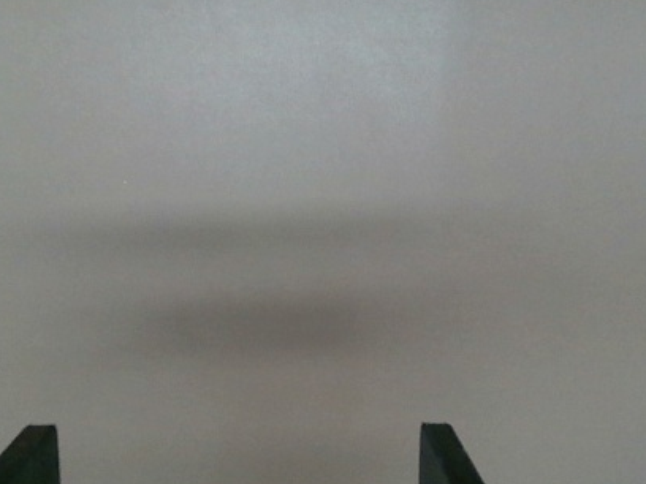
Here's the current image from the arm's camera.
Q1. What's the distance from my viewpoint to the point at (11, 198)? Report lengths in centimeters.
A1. About 51.1 cm

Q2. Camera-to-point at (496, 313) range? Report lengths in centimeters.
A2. About 56.5 cm

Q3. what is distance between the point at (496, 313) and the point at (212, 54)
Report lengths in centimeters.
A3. About 33.7 cm

